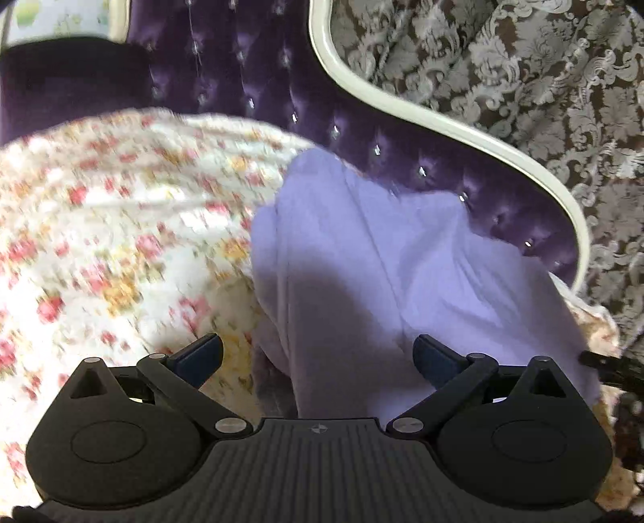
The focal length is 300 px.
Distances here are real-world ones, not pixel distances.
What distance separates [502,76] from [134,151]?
1.973 feet

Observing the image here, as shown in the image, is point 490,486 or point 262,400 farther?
point 262,400

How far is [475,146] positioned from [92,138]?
0.640m

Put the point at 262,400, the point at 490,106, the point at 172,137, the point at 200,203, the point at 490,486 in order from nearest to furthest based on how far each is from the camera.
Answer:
1. the point at 490,486
2. the point at 262,400
3. the point at 200,203
4. the point at 172,137
5. the point at 490,106

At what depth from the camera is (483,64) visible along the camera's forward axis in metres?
0.389

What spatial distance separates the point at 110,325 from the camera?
0.147m

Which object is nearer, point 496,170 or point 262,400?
point 262,400

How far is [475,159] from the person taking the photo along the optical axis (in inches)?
18.91

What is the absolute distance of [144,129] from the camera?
13.10 inches

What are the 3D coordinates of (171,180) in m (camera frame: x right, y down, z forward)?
(-0.138, -0.083, 0.250)

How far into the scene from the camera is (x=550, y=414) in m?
0.051

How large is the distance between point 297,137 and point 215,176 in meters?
0.244

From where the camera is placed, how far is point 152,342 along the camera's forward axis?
5.93 inches

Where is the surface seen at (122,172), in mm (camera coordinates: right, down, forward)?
(-185, -90, 228)

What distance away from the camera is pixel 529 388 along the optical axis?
0.064 metres

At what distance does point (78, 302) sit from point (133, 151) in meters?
0.224

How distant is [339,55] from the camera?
1.643 feet

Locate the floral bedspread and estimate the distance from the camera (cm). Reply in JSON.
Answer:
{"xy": [120, 241], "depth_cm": 18.4}
